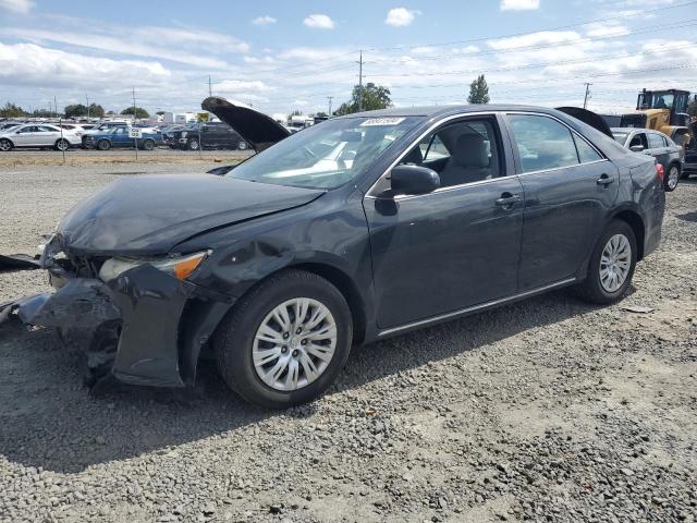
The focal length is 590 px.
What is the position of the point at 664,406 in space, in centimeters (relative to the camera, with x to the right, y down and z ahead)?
(183, 84, 338)

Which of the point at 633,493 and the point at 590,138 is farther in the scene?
the point at 590,138

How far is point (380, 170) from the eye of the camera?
362 centimetres

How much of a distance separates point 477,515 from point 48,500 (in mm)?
1818

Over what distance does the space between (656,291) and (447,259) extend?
9.44 feet

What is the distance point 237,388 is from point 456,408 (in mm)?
1246

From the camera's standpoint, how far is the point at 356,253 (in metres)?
3.39

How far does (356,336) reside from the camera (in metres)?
3.61

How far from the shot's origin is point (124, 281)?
2914mm

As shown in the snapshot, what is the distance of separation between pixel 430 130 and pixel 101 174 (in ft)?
51.4

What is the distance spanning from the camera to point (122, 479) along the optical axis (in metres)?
2.66

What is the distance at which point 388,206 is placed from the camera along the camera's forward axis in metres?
3.56

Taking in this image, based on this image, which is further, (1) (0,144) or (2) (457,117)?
(1) (0,144)

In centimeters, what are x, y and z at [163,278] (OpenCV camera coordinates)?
(-91, 8, 289)

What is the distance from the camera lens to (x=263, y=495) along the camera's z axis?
8.46 feet

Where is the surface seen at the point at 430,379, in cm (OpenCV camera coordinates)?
(52, 75, 372)

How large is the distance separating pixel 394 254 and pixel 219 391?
4.36ft

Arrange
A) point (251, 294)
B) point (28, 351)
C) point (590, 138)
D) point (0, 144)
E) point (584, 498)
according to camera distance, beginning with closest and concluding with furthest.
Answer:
point (584, 498) → point (251, 294) → point (28, 351) → point (590, 138) → point (0, 144)

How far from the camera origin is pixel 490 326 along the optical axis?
4633mm

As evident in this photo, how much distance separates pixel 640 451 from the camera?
9.59 feet

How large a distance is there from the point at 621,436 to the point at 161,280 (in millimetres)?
2487

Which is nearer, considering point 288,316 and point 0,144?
point 288,316

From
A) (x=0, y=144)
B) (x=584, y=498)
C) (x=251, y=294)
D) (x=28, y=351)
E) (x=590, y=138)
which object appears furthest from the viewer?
(x=0, y=144)
